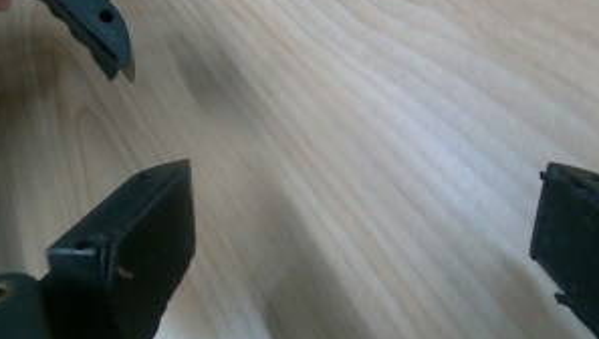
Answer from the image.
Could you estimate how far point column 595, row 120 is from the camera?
The distance from the camera to point column 595, row 120 is 4.9 in.
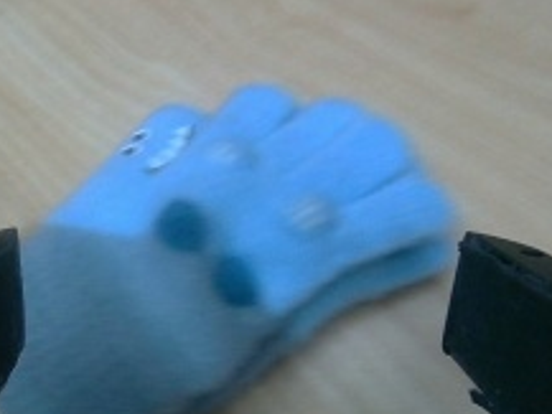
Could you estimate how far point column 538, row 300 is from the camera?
The distance from the camera to point column 538, row 300 is 3.2 in.
